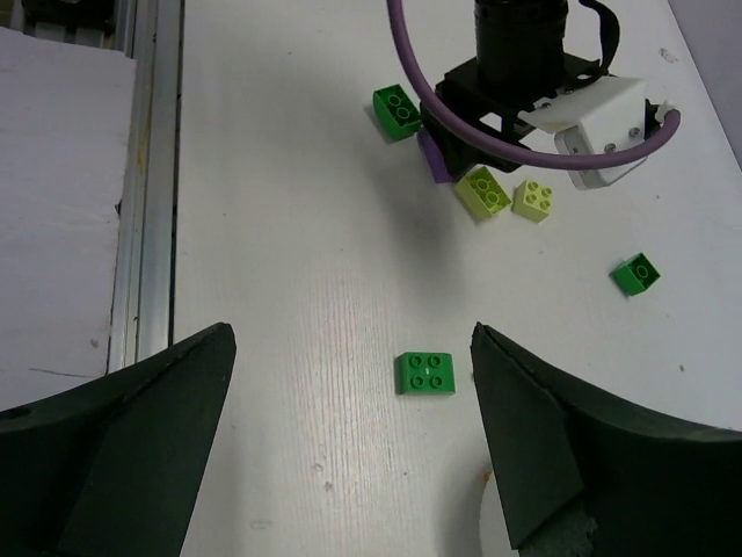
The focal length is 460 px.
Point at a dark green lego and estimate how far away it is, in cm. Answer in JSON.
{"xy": [423, 371], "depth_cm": 36.0}
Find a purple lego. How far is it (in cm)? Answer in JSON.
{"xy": [442, 176], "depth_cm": 44.9}
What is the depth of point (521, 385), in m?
0.10
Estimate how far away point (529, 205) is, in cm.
45.3
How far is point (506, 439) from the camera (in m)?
0.11
